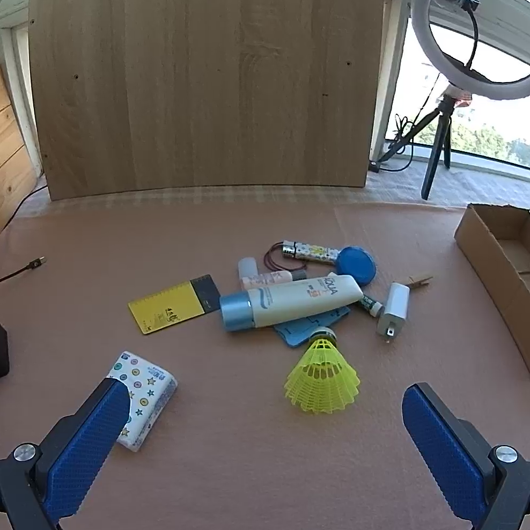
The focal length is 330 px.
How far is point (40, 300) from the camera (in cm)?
33.9
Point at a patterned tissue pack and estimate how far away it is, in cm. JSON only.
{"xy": [142, 398], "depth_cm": 24.5}
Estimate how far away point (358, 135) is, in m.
0.47
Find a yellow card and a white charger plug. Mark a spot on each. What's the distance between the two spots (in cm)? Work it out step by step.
Yellow card: pixel (167, 305), depth ≈ 34.3 cm
White charger plug: pixel (394, 307), depth ≈ 31.2 cm
Offset in the image plane ≈ 23.3 cm
Depth offset = 34.3 - 31.2 = 3.1 cm
Distance = sqrt(offset in the image plane^2 + depth offset^2) = sqrt(23.3^2 + 3.1^2) = 23.5 cm
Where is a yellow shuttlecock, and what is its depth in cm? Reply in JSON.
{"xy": [321, 379], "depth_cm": 25.1}
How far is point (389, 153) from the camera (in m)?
0.58
